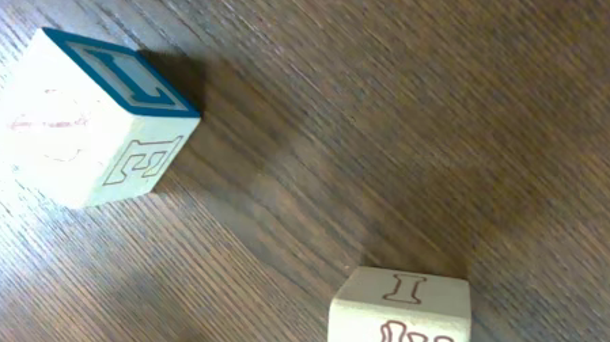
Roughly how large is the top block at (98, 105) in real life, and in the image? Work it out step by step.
Actual size ≈ 4.4 cm
Edge pixels: (41, 191), (134, 52)
Size in pixels = sqrt((134 - 41)^2 + (191 - 52)^2) = 167 px
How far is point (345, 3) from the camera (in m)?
0.113
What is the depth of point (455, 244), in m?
0.118
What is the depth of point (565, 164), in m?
0.109
